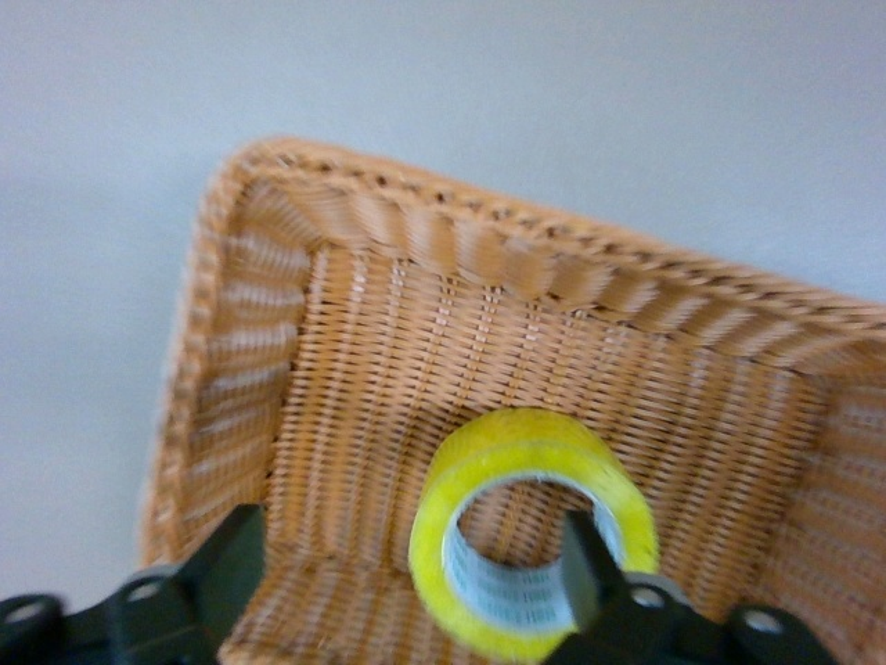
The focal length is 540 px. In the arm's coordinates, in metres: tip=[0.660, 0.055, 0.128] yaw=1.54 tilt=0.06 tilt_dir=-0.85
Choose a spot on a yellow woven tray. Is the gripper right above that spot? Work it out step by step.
Yellow woven tray: pixel (377, 304)
Spot straight below the gripper: (438, 424)
Gap right in the image: about -0.030 m
Gap up in the image: about 0.065 m
Image right, in the arm's axes = (cos(yaw), sin(yaw)) = (cos(1.54), sin(1.54)) = (0.031, 1.000)
Image up, in the arm's axes = (-sin(yaw), cos(yaw)) = (-1.000, 0.031)
Move = gap right * image right + gap up * image up = -0.030 * (0.031, 1.000) + 0.065 * (-1.000, 0.031) = (-0.066, -0.028) m
New position = tip + move = (0.660, 0.055) + (-0.066, -0.028) = (0.594, 0.027) m
Distance to move = sqrt((-0.066)^2 + (-0.028)^2) = 0.072 m
Lined up (within 0.02 m)? 0.072 >= 0.02, so no
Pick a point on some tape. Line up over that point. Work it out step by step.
Tape: pixel (508, 613)
Spot straight below the gripper: (438, 424)
Gap right in the image: about 0.036 m
Gap up in the image: about -0.087 m
Image right, in the arm's axes = (cos(yaw), sin(yaw)) = (cos(1.54), sin(1.54)) = (0.031, 1.000)
Image up, in the arm's axes = (-sin(yaw), cos(yaw)) = (-1.000, 0.031)
Move = gap right * image right + gap up * image up = 0.036 * (0.031, 1.000) + (-0.087) * (-1.000, 0.031) = (0.088, 0.033) m
New position = tip + move = (0.660, 0.055) + (0.088, 0.033) = (0.748, 0.088) m
Distance to move = sqrt(0.088^2 + 0.033^2) = 0.094 m
Lined up before moving (within 0.02 m)? 0.094 >= 0.02, so no
